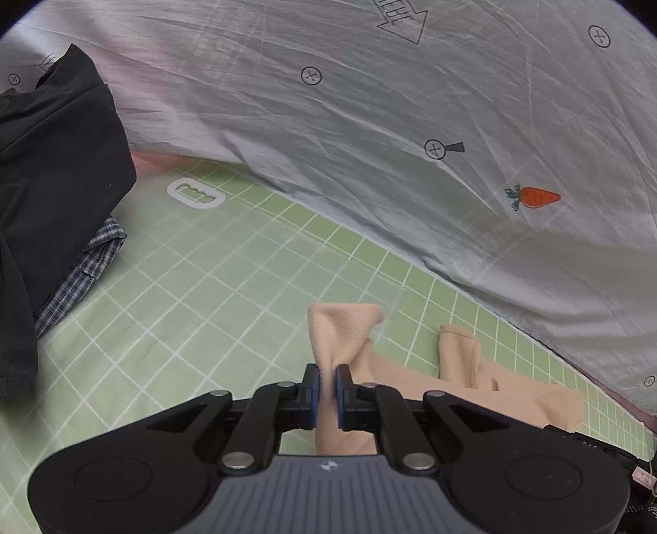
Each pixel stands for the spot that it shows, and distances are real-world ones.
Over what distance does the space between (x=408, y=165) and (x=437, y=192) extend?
5.2cm

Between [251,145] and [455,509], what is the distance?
0.471 metres

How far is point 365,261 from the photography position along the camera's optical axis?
39.5 cm

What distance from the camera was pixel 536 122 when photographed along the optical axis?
24.8cm

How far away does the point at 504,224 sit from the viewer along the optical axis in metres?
0.348

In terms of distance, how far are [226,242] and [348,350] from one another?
252 mm

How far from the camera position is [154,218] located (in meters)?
0.345

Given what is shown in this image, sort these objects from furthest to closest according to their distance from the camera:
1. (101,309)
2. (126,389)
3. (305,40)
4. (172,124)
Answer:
(172,124)
(305,40)
(101,309)
(126,389)

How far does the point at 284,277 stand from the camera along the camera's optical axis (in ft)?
1.115

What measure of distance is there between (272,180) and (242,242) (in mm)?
134

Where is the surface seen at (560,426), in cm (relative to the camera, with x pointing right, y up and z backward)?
(30.3, -16.6, -28.6)

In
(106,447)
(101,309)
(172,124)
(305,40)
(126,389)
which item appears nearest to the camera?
(106,447)

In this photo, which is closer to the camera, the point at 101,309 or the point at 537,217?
the point at 101,309

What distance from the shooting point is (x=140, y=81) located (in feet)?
1.017

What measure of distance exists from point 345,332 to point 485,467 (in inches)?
4.50

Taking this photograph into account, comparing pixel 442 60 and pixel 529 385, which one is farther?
pixel 529 385

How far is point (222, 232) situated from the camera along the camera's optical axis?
36.0cm

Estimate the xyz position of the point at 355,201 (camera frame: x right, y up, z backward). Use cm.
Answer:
(4.0, 14.2, -42.7)

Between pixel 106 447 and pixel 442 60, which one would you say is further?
pixel 442 60

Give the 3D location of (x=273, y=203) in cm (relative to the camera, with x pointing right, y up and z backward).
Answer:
(-7.8, 13.8, -42.4)

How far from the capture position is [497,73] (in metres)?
0.233

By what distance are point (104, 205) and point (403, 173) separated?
1.202ft

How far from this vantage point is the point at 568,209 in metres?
0.286
